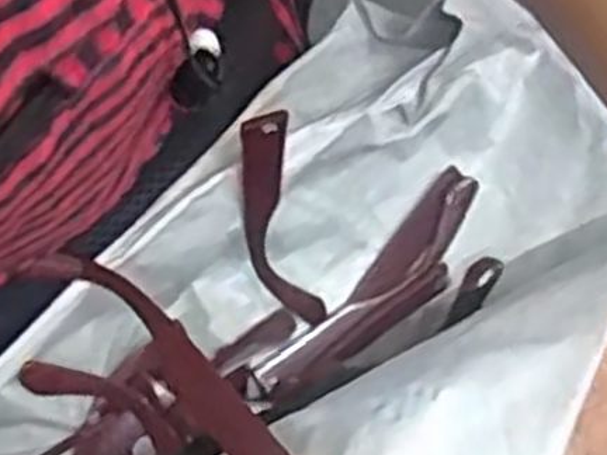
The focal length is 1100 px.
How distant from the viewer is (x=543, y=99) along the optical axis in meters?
0.597

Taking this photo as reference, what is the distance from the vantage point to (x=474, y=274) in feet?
1.831

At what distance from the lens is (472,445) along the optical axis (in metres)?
0.401

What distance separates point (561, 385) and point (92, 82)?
0.209 metres

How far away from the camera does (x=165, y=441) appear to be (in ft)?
1.675

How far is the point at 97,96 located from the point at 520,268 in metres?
0.331

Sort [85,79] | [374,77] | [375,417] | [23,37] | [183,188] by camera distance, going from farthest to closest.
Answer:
[374,77] > [183,188] > [375,417] > [85,79] > [23,37]

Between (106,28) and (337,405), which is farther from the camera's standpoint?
(337,405)

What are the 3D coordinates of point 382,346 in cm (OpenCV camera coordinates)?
(4.1, 6.1, 56.7)

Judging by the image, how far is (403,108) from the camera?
51.7cm

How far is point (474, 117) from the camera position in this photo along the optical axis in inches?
22.95

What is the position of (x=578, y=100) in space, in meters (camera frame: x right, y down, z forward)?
(0.144, -0.067, 0.589)

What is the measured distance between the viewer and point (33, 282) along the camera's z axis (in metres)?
0.439

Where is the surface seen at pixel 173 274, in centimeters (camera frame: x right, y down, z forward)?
(-6.0, 2.2, 50.3)

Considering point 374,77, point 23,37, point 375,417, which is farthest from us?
point 374,77

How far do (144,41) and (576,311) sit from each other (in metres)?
0.208

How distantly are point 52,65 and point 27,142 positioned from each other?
2.5 cm

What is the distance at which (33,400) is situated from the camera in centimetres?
46.8

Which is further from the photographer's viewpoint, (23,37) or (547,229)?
(547,229)

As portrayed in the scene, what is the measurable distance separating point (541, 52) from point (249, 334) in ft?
0.728

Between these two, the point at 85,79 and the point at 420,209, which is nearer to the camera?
the point at 85,79

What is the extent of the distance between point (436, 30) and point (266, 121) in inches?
5.32

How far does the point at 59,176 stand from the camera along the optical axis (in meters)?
0.324
